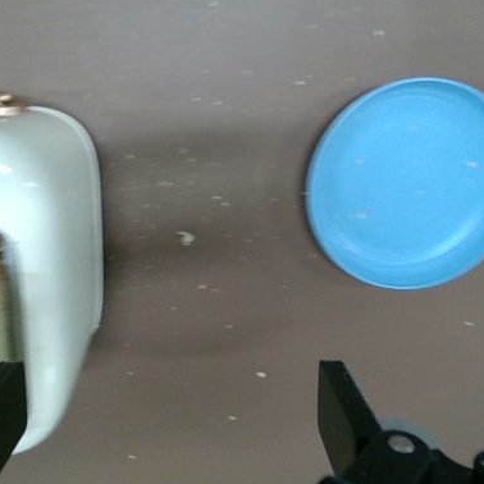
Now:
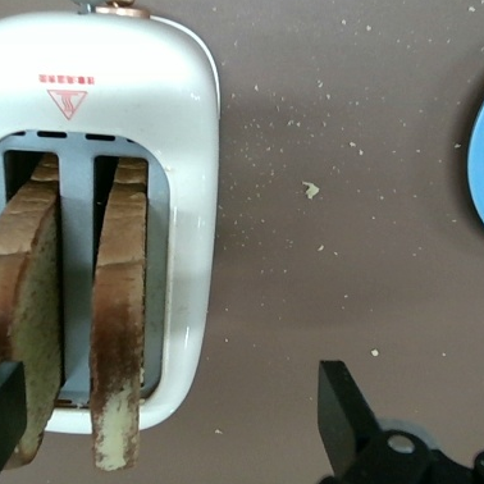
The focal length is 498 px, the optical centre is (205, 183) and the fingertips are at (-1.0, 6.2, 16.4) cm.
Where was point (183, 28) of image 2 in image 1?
[60, 114]
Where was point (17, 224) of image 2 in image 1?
out of view
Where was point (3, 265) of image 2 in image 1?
out of view
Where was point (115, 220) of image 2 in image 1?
out of view
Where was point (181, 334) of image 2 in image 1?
[41, 370]
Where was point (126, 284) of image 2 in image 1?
out of view
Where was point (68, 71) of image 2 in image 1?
out of view
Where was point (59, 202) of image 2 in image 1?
out of view
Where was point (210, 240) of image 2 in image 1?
[67, 290]
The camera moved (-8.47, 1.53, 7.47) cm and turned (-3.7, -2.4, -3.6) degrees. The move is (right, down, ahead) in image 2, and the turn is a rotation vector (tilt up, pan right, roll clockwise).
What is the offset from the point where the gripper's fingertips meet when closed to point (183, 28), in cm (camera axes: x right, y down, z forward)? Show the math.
In image 1: (60, 114)
Lens distortion: small
With the camera's turn undone = (60, 114) rotated by (3.7, 2.4, 3.6) degrees = (86, 73)
Shift in x = 86 - 183 = -97 px
Pixels from centre = 86 - 205 = -119 px
Depth = (focal length × move right - pixels from centre × move ahead) / shift = (498 × (-8.47) - (-119) × 7.47) / (-97) = (-4218.06 - (-888.93)) / (-97) = -3329.13 / (-97) = 34.3 cm
Right of the camera = (x - centre x) × depth / focal length = (183 - 205) × 34.3 / 498 = -1.5 cm
Down from the camera = (y - centre y) × depth / focal length = (28 - 183) × 34.3 / 498 = -10.7 cm
From the fingertips = (right, down, depth) - fingertips = (-1.5, -10.7, 34.3) - (-1.0, 6.2, 16.4) = (-0.5, -16.9, 17.9) cm
Between the fingers? no
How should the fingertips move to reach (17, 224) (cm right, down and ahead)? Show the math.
In image 1: out of view, so can't triangulate
Depth by eye ≈ 20.4 cm
Right of the camera = (x - centre x) × depth / focal length = (17 - 205) × 20.4 / 498 = -7.7 cm
Down from the camera = (y - centre y) × depth / focal length = (224 - 183) × 20.4 / 498 = 1.7 cm
From the fingertips = (right, down, depth) - fingertips = (-7.7, 1.7, 20.4) - (-1.0, 6.2, 16.4) = (-6.7, -4.5, 4.0) cm
Between the fingers? no
